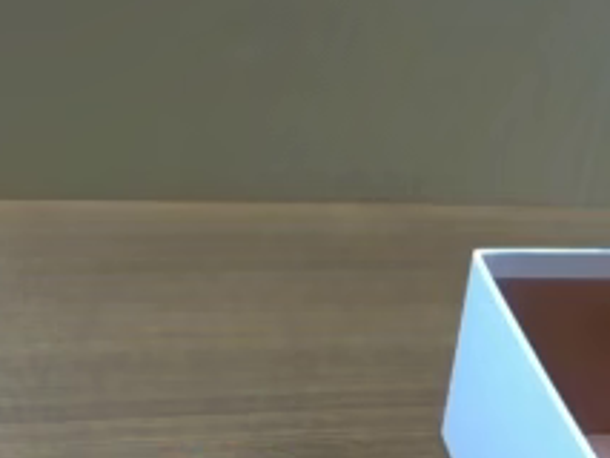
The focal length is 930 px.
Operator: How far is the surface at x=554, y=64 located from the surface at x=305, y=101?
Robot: 6.4 inches.
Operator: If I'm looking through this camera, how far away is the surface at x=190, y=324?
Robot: 19.0 inches.
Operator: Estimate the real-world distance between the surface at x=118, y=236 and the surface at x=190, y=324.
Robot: 4.6 inches.
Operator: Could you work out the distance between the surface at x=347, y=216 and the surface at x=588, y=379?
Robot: 9.8 inches.
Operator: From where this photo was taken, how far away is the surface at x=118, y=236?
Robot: 22.6 inches.
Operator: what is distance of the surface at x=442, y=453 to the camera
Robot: 15.7 inches.
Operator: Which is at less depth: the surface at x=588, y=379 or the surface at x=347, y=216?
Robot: The surface at x=588, y=379.
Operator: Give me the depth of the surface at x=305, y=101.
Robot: 24.2 inches.
